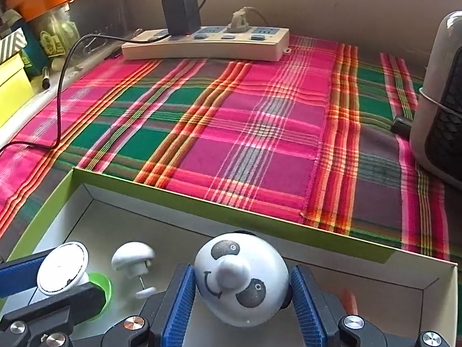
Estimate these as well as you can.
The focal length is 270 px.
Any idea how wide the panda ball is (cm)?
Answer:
Roughly 3.9 cm
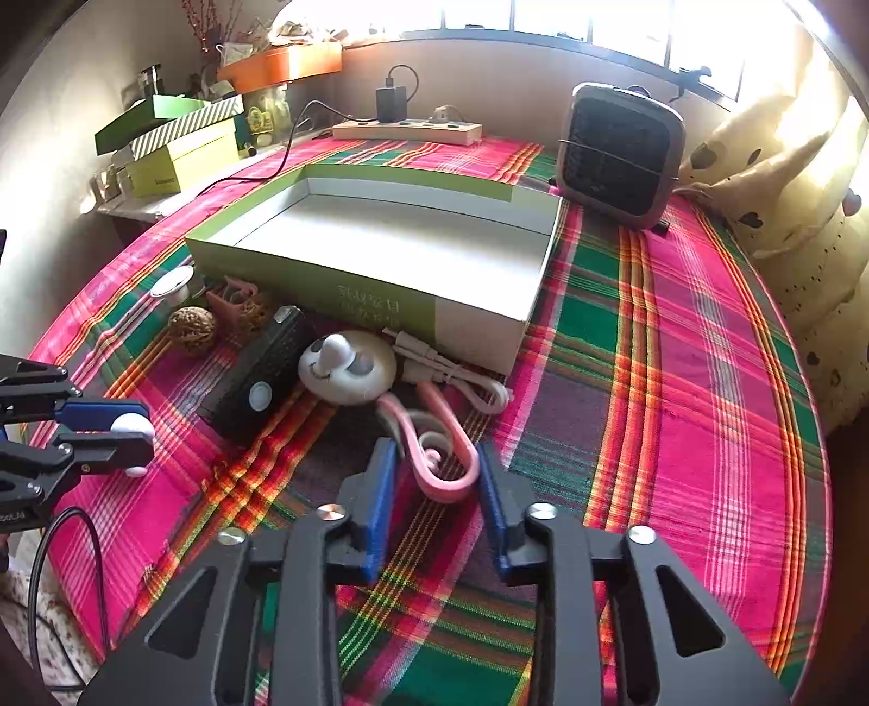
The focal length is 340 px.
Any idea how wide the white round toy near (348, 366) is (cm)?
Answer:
Roughly 4.2 cm
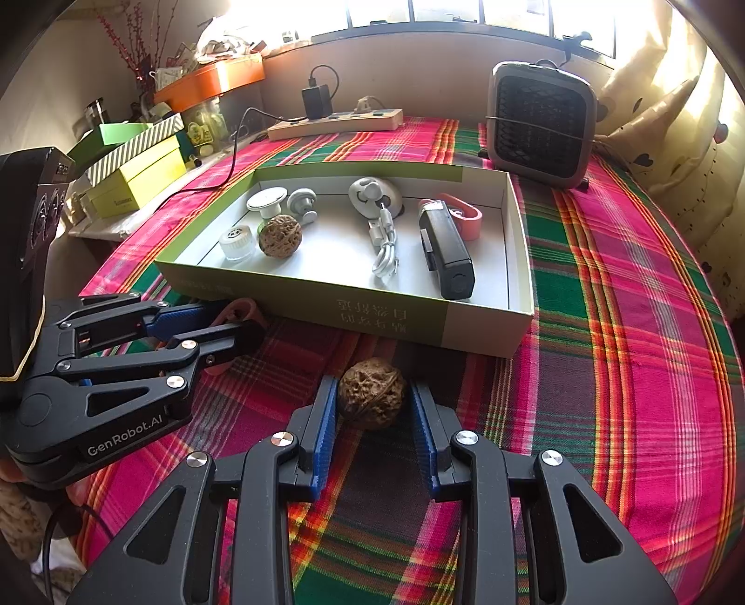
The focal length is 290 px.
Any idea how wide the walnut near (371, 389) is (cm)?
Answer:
Roughly 2.6 cm
